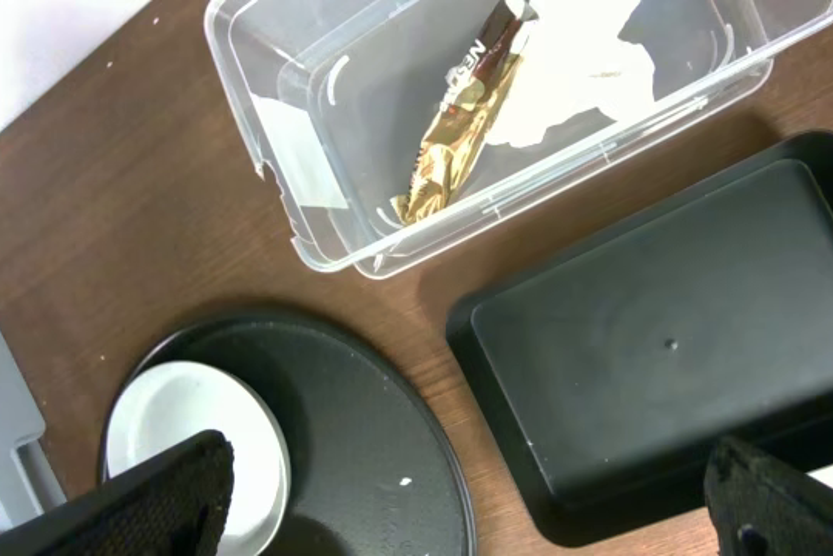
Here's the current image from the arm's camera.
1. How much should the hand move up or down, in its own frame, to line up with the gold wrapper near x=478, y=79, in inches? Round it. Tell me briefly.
It's 2 in up in the gripper's frame.
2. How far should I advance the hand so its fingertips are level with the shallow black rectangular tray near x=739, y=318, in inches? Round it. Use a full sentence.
The fingertips would draw level with the shallow black rectangular tray near x=739, y=318 after a forward move of 9 in.
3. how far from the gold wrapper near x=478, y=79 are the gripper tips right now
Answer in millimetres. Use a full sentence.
The gap between the jaw tips and the gold wrapper near x=478, y=79 is about 258 mm.
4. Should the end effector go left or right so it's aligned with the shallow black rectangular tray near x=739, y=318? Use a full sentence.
The side of the gripper that the shallow black rectangular tray near x=739, y=318 is on is the right.
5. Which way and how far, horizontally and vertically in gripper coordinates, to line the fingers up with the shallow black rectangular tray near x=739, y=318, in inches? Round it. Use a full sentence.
It's 7 in to the right and 4 in down in the gripper's frame.
